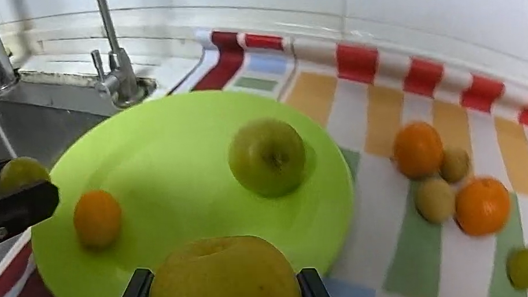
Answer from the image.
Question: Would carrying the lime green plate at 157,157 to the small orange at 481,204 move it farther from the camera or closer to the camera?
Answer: closer

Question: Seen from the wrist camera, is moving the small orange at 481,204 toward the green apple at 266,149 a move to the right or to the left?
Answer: left

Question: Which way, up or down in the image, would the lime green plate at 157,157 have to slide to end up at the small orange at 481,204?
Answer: down

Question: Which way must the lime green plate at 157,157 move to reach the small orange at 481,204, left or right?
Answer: right

